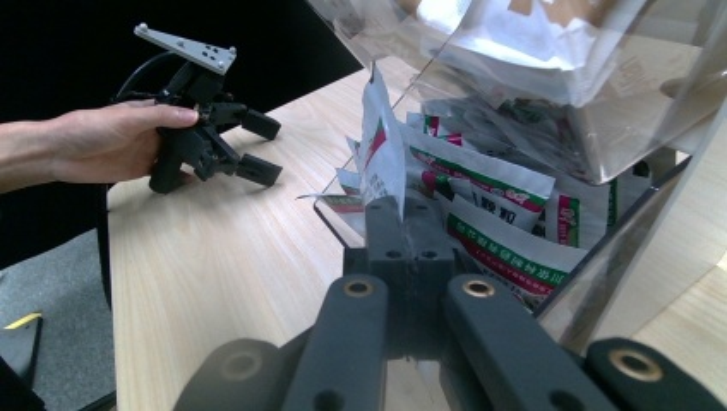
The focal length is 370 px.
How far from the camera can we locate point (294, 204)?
344 mm

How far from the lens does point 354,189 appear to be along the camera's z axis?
19.7 centimetres

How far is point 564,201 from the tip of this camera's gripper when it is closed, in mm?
70

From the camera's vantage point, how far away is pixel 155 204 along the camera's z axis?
1.313 feet

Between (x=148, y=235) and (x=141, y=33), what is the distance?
0.18 metres

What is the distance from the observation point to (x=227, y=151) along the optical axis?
341 millimetres

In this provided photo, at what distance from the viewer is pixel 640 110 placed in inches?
3.97

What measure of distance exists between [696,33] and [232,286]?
0.29 meters

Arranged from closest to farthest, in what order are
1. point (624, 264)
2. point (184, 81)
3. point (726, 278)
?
1. point (624, 264)
2. point (726, 278)
3. point (184, 81)

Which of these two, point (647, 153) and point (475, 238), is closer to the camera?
point (647, 153)

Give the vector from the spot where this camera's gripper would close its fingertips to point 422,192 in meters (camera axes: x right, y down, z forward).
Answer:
(0.017, -0.012, 0.051)

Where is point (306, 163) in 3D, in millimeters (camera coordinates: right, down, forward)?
(-60, -44, 392)

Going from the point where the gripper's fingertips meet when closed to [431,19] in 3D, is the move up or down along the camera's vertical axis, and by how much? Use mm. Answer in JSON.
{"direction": "up", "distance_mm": 54}

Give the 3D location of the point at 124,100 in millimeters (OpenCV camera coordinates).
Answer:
(-226, -100, 351)

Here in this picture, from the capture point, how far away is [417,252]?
8.3cm

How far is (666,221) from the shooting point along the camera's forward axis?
0.416 feet

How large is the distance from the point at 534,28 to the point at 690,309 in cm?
20.9

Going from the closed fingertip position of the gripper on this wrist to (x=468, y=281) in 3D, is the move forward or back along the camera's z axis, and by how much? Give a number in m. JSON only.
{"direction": "back", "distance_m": 0.038}

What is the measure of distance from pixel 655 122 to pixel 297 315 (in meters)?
0.22

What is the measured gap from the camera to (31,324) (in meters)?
1.39

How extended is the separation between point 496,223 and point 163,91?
0.33 m

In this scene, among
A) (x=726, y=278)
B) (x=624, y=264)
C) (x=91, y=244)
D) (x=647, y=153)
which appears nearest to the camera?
(x=647, y=153)

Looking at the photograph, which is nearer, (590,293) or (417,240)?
(417,240)

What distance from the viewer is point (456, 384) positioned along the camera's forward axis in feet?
0.23

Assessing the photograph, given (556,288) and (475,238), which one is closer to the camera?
(556,288)

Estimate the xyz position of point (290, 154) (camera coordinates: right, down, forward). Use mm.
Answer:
(-80, -55, 413)

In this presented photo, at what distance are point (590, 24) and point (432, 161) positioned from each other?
8.6cm
